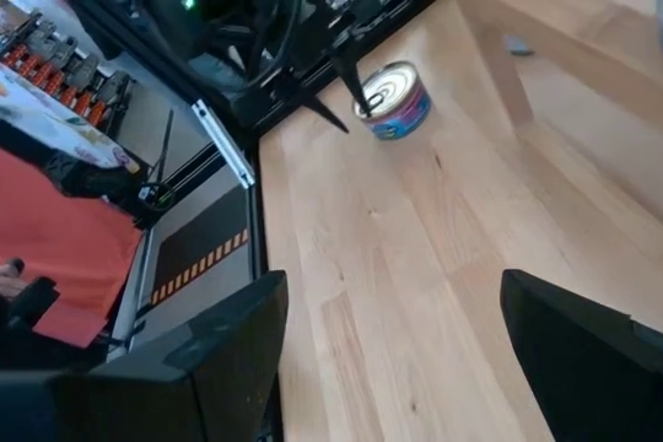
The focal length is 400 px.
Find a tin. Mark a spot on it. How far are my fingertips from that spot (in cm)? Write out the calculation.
Where the fingertips would meet: pixel (398, 289), depth ≈ 10.9 cm
Tin: pixel (395, 92), depth ≈ 44.8 cm
Forward = object depth - fingertip depth = 44.8 - 10.9 = 33.9 cm
Right of the fingertips ≈ 3.0 cm
Down from the fingertips ≈ -16.2 cm
Distance = √(forward² + right² + down²) = √(33.9² + 3.0² + (-16.2)²) = 37.7 cm
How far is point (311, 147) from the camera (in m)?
0.575
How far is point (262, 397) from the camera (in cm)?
8.3
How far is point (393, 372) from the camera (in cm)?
32.1
